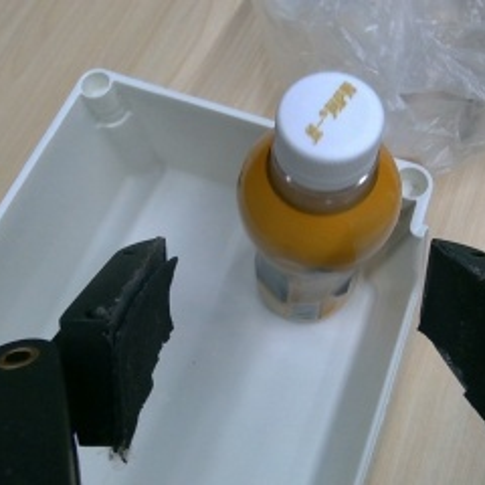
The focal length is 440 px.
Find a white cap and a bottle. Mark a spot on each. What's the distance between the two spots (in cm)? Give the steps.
White cap: at (332, 108), depth ≈ 12.0 cm
Bottle: at (320, 182), depth ≈ 12.5 cm
Gap in the image plane ≈ 2.0 cm
Depth gap = 12.5 - 12.0 = 0.5 cm
Total distance = √(gap in the image plane² + depth gap²) = √(2.0² + 0.5²) = 2.1 cm
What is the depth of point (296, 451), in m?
0.244
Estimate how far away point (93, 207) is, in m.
0.279
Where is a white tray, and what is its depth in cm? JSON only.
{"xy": [263, 415], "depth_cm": 25.1}
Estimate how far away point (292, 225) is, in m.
0.145
